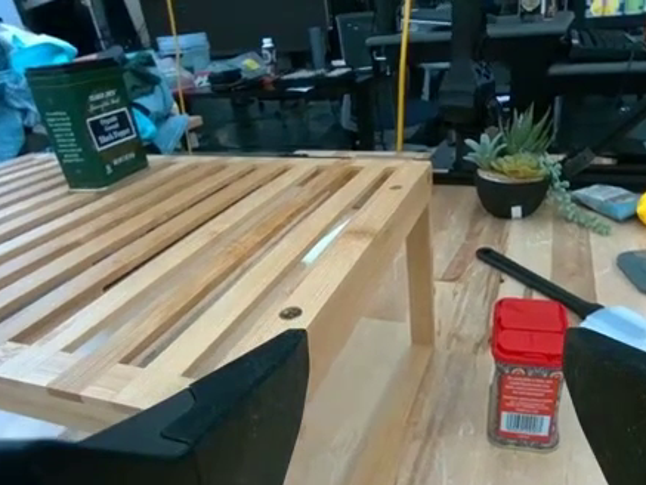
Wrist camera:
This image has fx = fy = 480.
- Can the hand, opened 2cm, get around the dark tin at x=86, y=104? Reply YES or NO.
- NO
- Measure the dark tin at x=86, y=104 for me, longest side. Round it.
- approximately 8cm
- What's the 3D distance the dark tin at x=86, y=104 to the red boxy container at x=525, y=371? Round it.
- approximately 33cm
